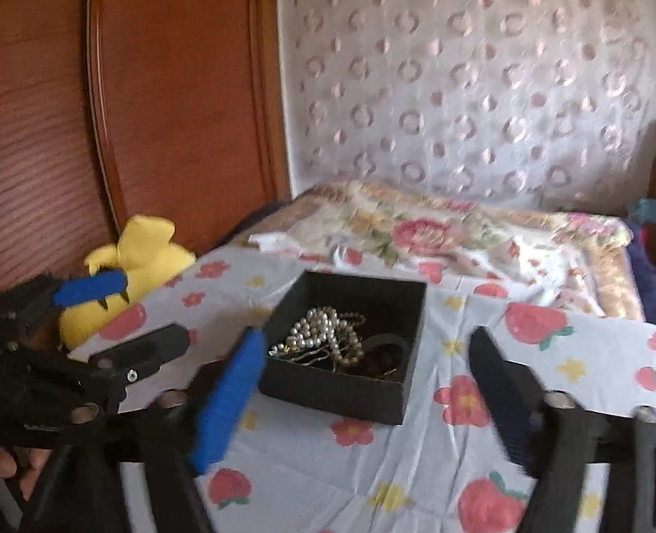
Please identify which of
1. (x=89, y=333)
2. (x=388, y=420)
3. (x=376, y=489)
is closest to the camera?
(x=376, y=489)

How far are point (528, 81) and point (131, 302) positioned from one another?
205.3 centimetres

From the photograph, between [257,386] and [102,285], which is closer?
[102,285]

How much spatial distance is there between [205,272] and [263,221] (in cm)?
75.3

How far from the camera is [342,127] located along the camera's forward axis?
208.9 cm

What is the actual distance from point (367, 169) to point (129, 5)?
178.3 centimetres

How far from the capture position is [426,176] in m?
2.004

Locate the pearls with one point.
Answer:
(321, 326)

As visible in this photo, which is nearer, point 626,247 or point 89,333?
point 89,333

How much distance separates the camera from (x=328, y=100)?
203.4cm

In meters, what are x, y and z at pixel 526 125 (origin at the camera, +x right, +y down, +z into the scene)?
(1.129, -0.808, 1.557)

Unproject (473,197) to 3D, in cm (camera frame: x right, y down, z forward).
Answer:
(90.9, -43.1, 193.6)

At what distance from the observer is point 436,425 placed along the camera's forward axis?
236 millimetres

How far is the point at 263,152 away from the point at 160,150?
52.5 cm

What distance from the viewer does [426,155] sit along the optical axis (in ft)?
6.347

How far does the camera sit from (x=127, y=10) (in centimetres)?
59.2

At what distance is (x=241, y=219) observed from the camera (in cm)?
128.7

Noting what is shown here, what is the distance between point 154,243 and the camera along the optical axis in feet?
2.252
